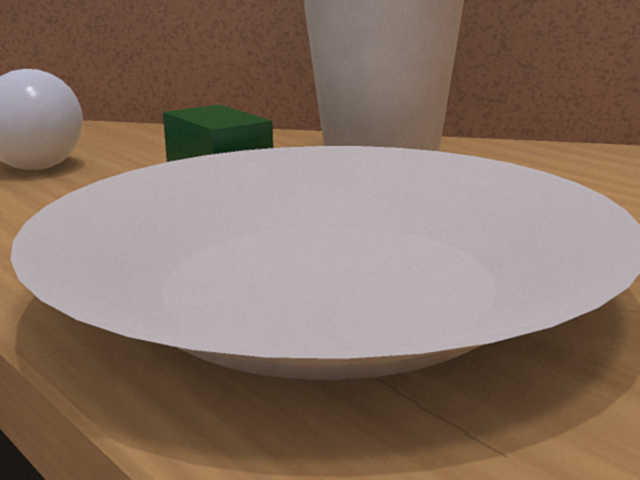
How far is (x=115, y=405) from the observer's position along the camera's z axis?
0.179 meters

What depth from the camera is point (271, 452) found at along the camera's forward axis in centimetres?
16.2

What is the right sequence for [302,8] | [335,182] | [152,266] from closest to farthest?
[152,266] < [335,182] < [302,8]

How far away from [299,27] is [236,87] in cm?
4.6

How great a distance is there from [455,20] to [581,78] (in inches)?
3.89

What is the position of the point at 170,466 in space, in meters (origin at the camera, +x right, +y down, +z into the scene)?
(-0.028, 0.043, 0.158)

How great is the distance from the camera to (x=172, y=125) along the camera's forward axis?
325 millimetres

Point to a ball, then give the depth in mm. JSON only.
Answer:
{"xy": [37, 119], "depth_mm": 340}

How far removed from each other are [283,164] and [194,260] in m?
0.061

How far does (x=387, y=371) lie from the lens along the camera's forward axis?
0.185m

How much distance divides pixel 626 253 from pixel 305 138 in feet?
0.771

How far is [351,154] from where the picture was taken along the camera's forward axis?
0.976 ft

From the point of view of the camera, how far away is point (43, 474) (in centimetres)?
20.2

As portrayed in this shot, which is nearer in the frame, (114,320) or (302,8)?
(114,320)

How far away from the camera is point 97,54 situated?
44.8cm

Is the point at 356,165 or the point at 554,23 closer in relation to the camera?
the point at 356,165

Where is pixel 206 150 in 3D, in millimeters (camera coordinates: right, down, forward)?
(-41, -33, 305)

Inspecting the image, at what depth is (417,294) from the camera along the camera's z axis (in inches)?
8.76
